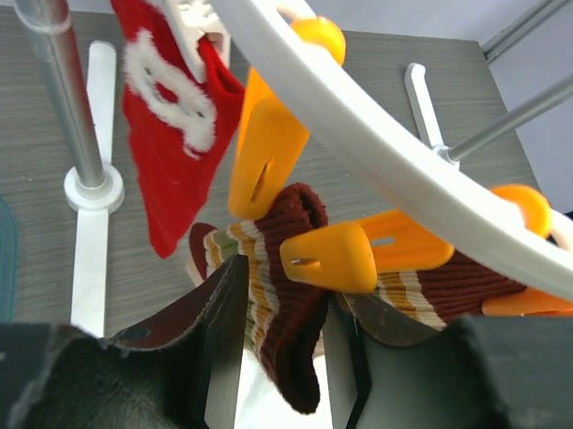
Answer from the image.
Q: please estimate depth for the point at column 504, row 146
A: About 70 cm.
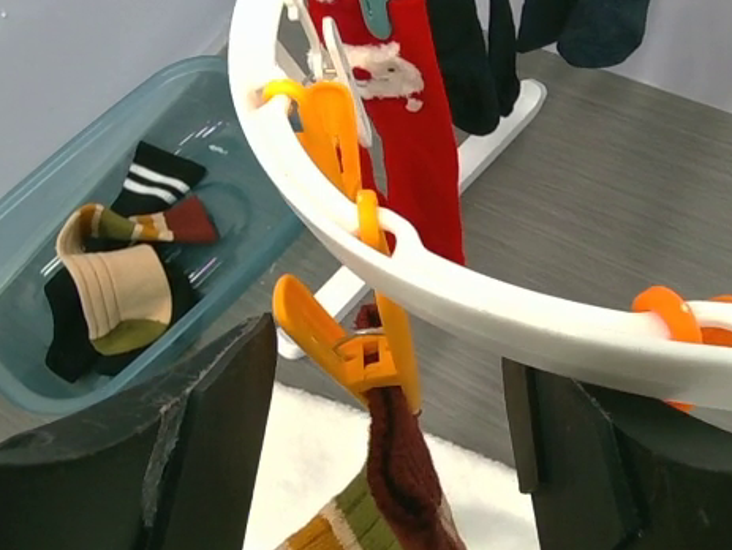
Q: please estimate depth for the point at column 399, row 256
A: About 12 cm.
